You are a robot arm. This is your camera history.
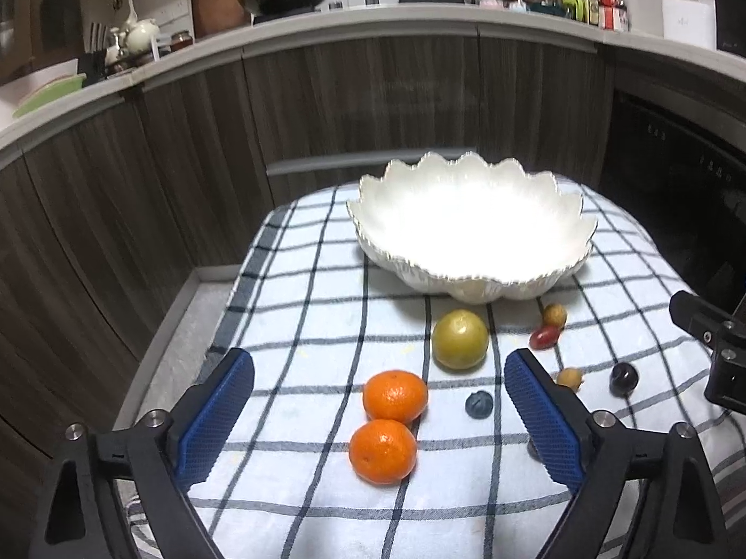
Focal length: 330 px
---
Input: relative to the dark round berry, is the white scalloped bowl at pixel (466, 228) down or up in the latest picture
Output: up
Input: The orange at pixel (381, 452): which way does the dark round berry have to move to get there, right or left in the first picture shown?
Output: left
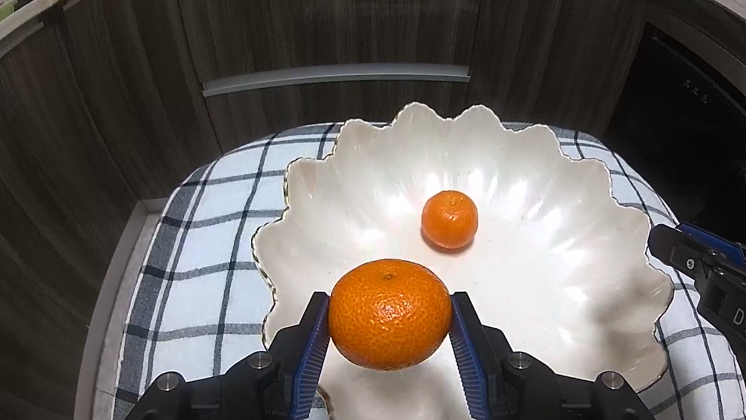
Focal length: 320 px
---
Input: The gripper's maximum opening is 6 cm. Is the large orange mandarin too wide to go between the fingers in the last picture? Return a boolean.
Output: false
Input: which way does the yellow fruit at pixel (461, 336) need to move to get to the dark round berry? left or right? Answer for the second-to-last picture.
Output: right
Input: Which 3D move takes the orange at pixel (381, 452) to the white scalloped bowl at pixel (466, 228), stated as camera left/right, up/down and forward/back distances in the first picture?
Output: 11.5 cm to the right, 15.9 cm up, 24.5 cm forward
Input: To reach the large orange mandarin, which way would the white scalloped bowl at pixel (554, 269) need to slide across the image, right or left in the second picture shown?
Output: left
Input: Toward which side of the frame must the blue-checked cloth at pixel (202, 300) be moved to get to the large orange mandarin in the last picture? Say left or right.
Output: right
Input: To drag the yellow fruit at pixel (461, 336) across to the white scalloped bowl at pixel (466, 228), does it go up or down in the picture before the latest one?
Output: up
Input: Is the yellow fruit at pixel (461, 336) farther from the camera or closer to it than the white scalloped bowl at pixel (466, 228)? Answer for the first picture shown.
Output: closer
